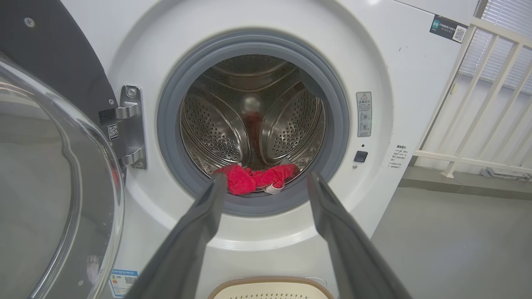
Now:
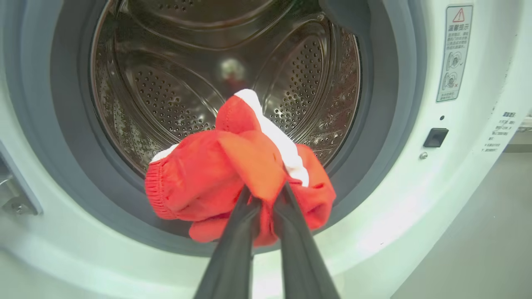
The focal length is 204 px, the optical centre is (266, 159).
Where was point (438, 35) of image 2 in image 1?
[353, 104]
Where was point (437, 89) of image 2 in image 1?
[357, 130]
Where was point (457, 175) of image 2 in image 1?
[376, 180]
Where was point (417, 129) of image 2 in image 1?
[348, 150]
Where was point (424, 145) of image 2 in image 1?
[354, 160]
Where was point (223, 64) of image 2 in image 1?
[246, 100]
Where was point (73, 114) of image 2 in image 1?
[177, 122]
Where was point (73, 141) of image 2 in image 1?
[175, 135]
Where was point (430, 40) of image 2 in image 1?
[349, 106]
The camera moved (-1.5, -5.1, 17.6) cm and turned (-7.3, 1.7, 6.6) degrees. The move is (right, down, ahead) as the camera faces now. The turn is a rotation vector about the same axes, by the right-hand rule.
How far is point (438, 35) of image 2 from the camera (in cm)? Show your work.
Match in image 1: (353, 104)
Lens distortion: too large to triangulate
Depth by eye ≈ 15.4 cm
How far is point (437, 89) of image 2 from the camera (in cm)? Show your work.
Match in image 1: (357, 130)
Lens distortion: too large to triangulate
Depth by eye ≈ 18.0 cm
